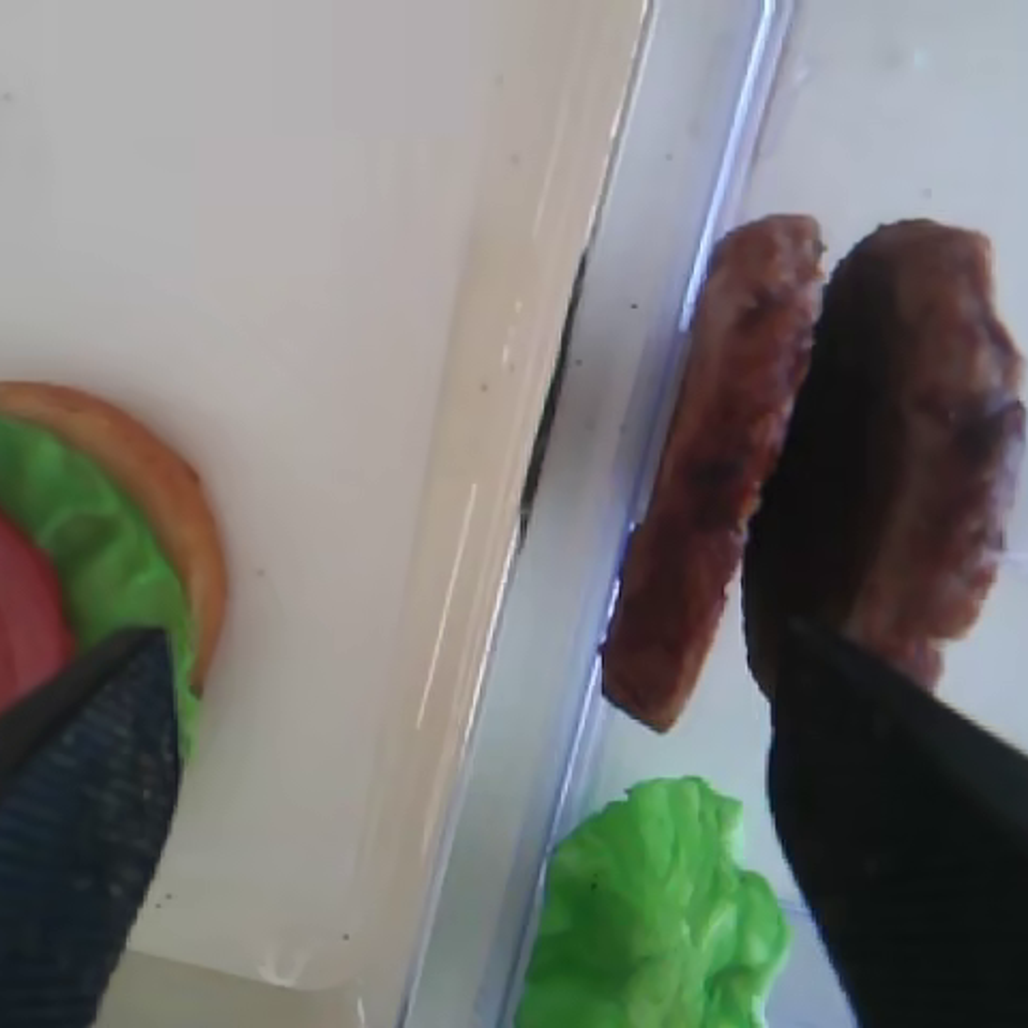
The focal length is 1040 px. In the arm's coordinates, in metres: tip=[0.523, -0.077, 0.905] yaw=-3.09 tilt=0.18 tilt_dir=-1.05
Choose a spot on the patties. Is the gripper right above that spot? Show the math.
Patties: pixel (705, 463)
Spot straight below the gripper: (512, 481)
Gap right in the image ≈ 0.030 m
Gap up in the image ≈ 0.022 m
Image right, in the arm's axes = (cos(yaw), sin(yaw)) = (cos(-3.09), sin(-3.09)) = (-0.999, -0.052)
Image up, in the arm's axes = (-sin(yaw), cos(yaw)) = (0.052, -0.999)
Move = gap right × image right + gap up × image up = 0.030 × (-0.999, -0.052) + 0.022 × (0.052, -0.999) = (-0.029, -0.024) m
Goal = tip + move = (0.523, -0.077) + (-0.029, -0.024) = (0.494, -0.101) m
Distance to move = √((-0.029)² + (-0.024)²) = 0.038 m
Lined up (within 0.02 m)? 0.038 ≥ 0.02, so no
